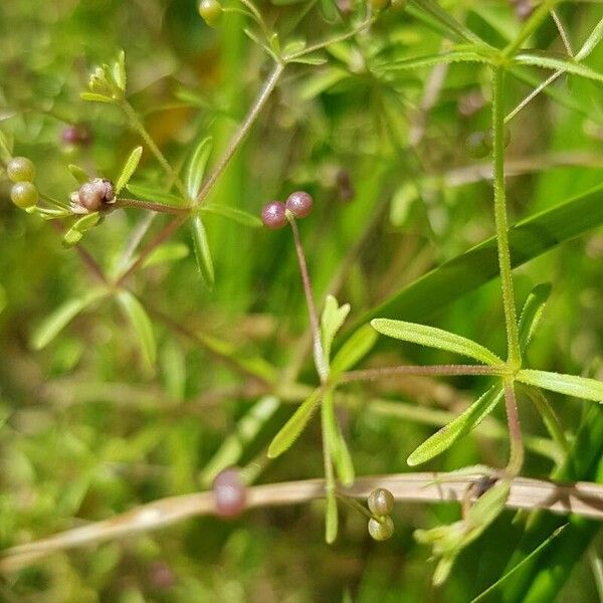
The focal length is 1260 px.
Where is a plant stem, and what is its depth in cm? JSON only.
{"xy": [503, 220], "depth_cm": 7.3}
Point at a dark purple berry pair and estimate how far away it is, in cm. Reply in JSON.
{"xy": [280, 209], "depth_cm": 8.2}
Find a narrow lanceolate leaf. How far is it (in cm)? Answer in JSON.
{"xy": [435, 339], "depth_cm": 7.7}
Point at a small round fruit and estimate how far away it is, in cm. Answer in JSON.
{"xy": [229, 492], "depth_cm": 9.3}
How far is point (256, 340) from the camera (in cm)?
12.0
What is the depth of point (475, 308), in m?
0.109
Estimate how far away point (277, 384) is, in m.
0.104
